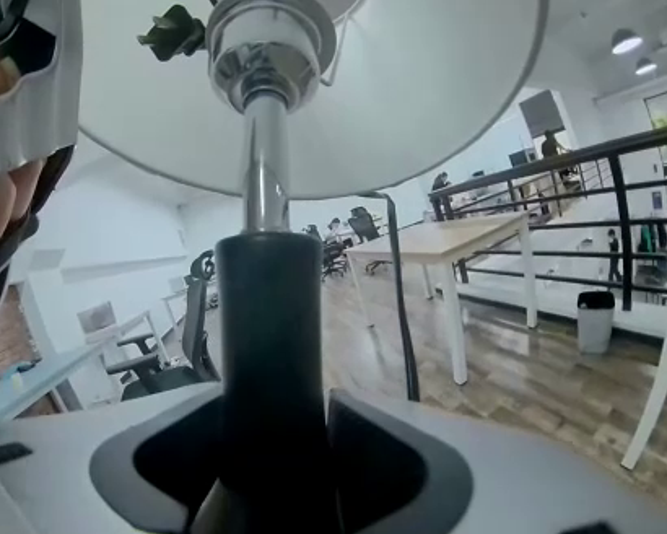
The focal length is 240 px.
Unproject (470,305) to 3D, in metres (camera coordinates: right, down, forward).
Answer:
(1.190, 0.329, 2.043)

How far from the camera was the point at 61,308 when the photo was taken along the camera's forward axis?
4.635ft

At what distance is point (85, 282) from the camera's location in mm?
1870

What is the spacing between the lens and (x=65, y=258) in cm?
163.1

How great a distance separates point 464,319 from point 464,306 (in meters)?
0.23

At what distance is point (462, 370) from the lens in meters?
1.23

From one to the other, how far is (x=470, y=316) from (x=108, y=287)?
3.88 m

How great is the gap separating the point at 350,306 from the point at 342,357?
3.473 feet

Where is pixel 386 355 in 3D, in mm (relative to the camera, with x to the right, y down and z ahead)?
(394, 641, 1757)

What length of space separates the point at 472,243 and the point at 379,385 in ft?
3.20

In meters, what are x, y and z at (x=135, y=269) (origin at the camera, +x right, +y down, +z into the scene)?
(-3.094, 0.063, 3.112)

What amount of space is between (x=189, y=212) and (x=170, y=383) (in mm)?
4874

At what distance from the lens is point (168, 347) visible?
302.0cm

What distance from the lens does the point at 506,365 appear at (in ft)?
4.05

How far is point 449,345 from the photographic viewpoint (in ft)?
5.29

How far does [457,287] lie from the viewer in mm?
2279

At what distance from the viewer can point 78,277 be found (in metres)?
1.78
